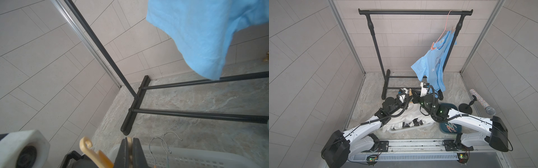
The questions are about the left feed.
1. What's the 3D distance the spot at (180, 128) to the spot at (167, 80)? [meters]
0.296 meters
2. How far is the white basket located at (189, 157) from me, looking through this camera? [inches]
8.3 inches
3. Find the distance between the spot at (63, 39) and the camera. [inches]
23.0 inches
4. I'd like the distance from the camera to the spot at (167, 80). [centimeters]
57.8 centimeters
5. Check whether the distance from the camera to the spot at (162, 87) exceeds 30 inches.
nope
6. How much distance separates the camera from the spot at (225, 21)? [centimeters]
8.0 centimeters
